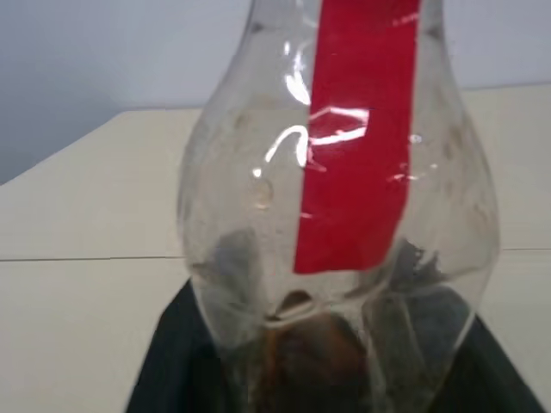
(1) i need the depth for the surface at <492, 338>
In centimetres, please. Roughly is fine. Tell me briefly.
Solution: Roughly 7 cm from the viewpoint.
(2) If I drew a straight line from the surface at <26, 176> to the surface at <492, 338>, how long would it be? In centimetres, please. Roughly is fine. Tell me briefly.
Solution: ~45 cm
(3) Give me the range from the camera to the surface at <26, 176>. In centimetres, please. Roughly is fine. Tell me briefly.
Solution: Looks like 38 cm.
